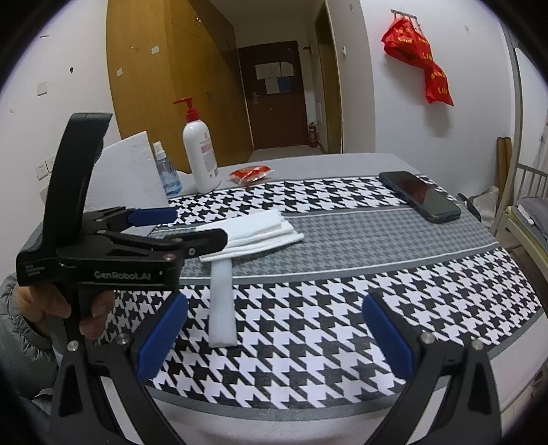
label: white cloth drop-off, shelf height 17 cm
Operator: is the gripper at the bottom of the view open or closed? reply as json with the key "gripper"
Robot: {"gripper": "open"}
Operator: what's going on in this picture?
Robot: someone's hand is holding a black gripping device over a table with a black and white patterned cover, with a few items on it and a wooden door in the background.
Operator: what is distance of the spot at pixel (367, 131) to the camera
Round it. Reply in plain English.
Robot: Around 48 inches.
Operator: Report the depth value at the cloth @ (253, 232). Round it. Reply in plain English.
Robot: 9 inches from the camera.
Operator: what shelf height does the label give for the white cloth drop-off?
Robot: 17 cm
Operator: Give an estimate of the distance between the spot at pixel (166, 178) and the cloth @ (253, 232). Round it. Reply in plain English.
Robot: Approximately 12 inches.
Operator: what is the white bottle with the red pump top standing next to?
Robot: it's next to a smaller clear bluish bottle.
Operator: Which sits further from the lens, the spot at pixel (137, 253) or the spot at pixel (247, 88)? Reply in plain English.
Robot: It would be the spot at pixel (247, 88).
